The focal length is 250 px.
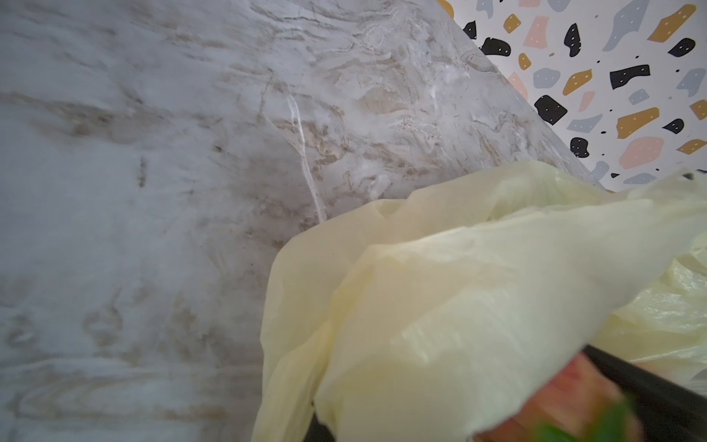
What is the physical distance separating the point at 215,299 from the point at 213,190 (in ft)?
0.193

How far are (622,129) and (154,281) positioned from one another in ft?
2.199

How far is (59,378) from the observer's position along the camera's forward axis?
0.099 metres

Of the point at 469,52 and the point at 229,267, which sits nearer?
the point at 229,267

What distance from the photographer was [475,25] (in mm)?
406

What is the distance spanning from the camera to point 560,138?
47.3cm

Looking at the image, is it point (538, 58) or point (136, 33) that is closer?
point (136, 33)

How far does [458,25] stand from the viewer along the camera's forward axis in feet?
1.245

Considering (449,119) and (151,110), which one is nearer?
(151,110)

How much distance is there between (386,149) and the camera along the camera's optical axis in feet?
0.733

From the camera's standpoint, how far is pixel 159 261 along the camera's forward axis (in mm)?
124

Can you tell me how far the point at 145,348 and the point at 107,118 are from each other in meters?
0.114

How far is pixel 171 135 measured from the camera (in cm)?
14.5

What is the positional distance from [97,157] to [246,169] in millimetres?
70

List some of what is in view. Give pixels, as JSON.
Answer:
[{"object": "bag film", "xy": [458, 306]}]

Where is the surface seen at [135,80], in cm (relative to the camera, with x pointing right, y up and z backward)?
(-12.5, 8.1, -14.5)

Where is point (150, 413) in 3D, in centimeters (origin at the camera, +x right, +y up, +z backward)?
(-8.6, -7.5, -10.7)

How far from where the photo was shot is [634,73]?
37.6cm
